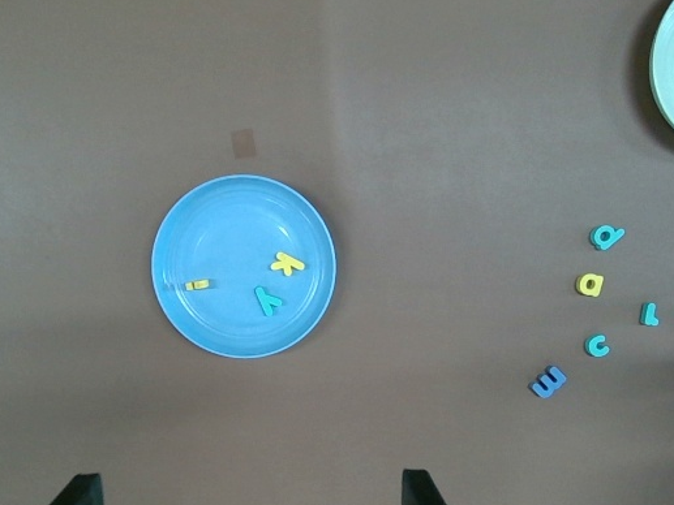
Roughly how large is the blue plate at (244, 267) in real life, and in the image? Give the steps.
Physical size ≈ 19.8 cm
Edges: (151, 266), (337, 266)
Apparent size = 337 - 151 = 186 px
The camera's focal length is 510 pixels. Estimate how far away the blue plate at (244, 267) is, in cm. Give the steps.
Distance from the camera = focal length × physical size / apparent size = 510 × 19.8 / 186 = 54.3 cm
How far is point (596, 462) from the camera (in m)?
0.596
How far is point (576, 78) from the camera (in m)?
0.542
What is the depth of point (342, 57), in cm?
53.7
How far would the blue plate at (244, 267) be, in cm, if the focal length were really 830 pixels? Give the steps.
Distance from the camera = focal length × physical size / apparent size = 830 × 19.8 / 186 = 88.4 cm
